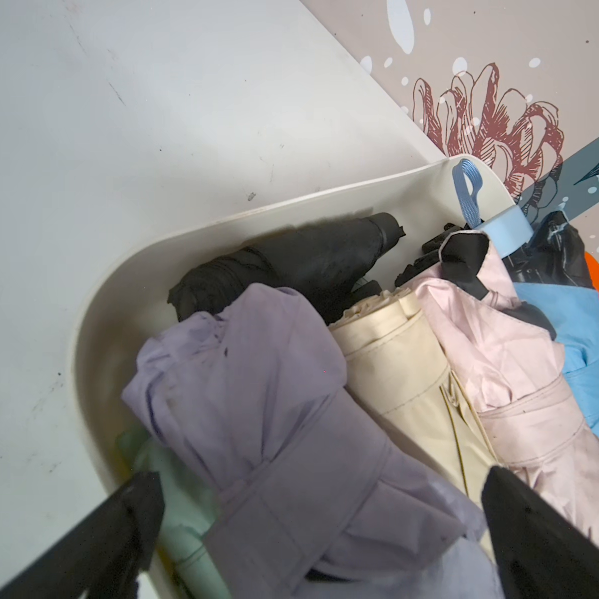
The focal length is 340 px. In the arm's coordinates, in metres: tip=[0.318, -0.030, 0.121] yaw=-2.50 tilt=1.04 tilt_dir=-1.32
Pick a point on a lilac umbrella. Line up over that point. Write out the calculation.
Lilac umbrella: at (266, 415)
Where the gripper would land: (299, 481)
Gap right in the image ≈ -0.012 m
Gap up in the image ≈ 0.018 m
Image right, in the arm's axes = (cos(yaw), sin(yaw)) = (cos(-2.50), sin(-2.50)) = (-0.801, -0.598)
Image up, in the arm's axes = (-sin(yaw), cos(yaw)) = (0.598, -0.801)
Move = gap right · image right + gap up · image up = -0.012 · (-0.801, -0.598) + 0.018 · (0.598, -0.801) = (0.020, -0.007) m
Target = tip + move = (0.318, -0.030) + (0.020, -0.007) = (0.338, -0.037) m
Length of the move = √(0.020² + (-0.007)²) = 0.021 m
Lined up before moving (within 0.02 m)? 0.021 ≥ 0.02, so no
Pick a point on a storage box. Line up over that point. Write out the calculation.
Storage box: at (213, 228)
Where the gripper would land: (299, 481)
Gap right in the image ≈ -0.034 m
Gap up in the image ≈ 0.090 m
Image right, in the arm's axes = (cos(yaw), sin(yaw)) = (cos(-2.50), sin(-2.50)) = (-0.801, -0.598)
Image up, in the arm's axes = (-sin(yaw), cos(yaw)) = (0.598, -0.801)
Move = gap right · image right + gap up · image up = -0.034 · (-0.801, -0.598) + 0.090 · (0.598, -0.801) = (0.081, -0.052) m
Target = tip + move = (0.318, -0.030) + (0.081, -0.052) = (0.399, -0.082) m
Length of the move = √(0.081² + (-0.052)²) = 0.096 m
Lined up before moving (within 0.02 m)? 0.096 ≥ 0.02, so no
